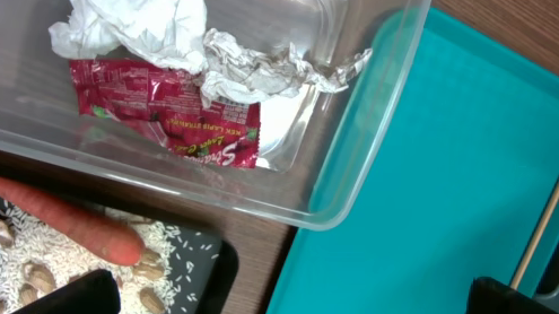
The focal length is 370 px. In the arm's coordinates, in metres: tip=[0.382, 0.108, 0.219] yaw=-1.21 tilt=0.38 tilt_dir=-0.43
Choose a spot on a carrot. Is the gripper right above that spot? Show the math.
Carrot: pixel (110, 238)
Where the gripper would land: (224, 161)
Offset right in the picture: about -0.084 m
Offset up in the picture: about -0.057 m
Picture right, in the arm's axes = (cos(yaw), sin(yaw)) = (cos(-1.21), sin(-1.21)) = (0.353, -0.936)
Picture up, in the arm's axes = (-sin(yaw), cos(yaw)) = (0.936, 0.353)
Move = offset right * picture right + offset up * picture up = -0.084 * (0.353, -0.936) + (-0.057) * (0.936, 0.353) = (-0.083, 0.059) m
Goal = tip + move = (0.382, 0.108) + (-0.083, 0.059) = (0.299, 0.167) m
Length of the move = sqrt((-0.083)^2 + 0.059^2) = 0.102 m
Lined up (within 0.02 m)? 0.102 >= 0.02, so no
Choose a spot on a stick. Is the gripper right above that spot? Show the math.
Stick: pixel (552, 203)
Where the gripper would land: (224, 161)
Offset right in the picture: about 0.365 m
Offset up in the picture: about -0.072 m
Picture right, in the arm's axes = (cos(yaw), sin(yaw)) = (cos(-1.21), sin(-1.21)) = (0.353, -0.936)
Picture up, in the arm's axes = (-sin(yaw), cos(yaw)) = (0.936, 0.353)
Move = offset right * picture right + offset up * picture up = 0.365 * (0.353, -0.936) + (-0.072) * (0.936, 0.353) = (0.061, -0.367) m
Goal = tip + move = (0.382, 0.108) + (0.061, -0.367) = (0.443, -0.259) m
Length of the move = sqrt(0.061^2 + (-0.367)^2) = 0.372 m
Lined up (within 0.02 m)? 0.372 >= 0.02, so no
